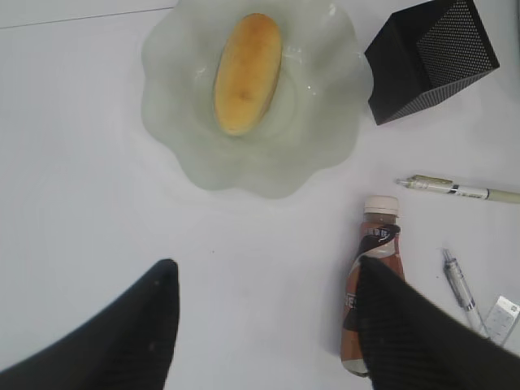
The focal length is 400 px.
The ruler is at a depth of 41.6 centimeters.
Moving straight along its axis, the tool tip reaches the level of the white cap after 24.8 centimeters.
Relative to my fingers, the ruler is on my right.
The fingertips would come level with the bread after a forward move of 26.8 centimeters.
